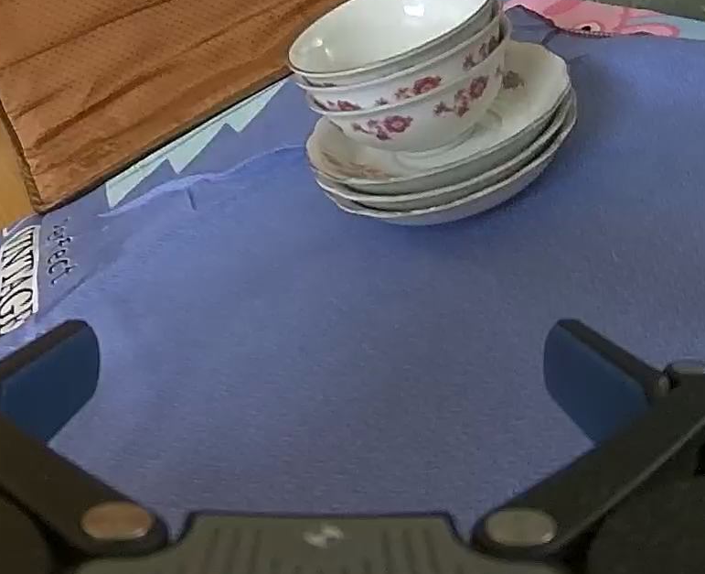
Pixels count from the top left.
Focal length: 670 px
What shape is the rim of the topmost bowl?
Round

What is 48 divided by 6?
Eight

Measure the spot at <704, 264> to pixel <215, 1>, straight line. Roughly is fine. Don't use digits.
Forty-nine centimetres.

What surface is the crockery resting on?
It is resting on a blue cloth.

Compute the norm of the vector from pixel <446, 223> to pixel <185, 205>. Roughly is fine. Don't use digits.
Sixteen centimetres.

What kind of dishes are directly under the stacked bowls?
Plates

how far away is the spot at <704, 264> from the camera in this shot
Roughly is fine. Don't use digits.
Twenty centimetres.

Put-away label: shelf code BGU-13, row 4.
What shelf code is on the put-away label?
The shelf code is BGU-13.

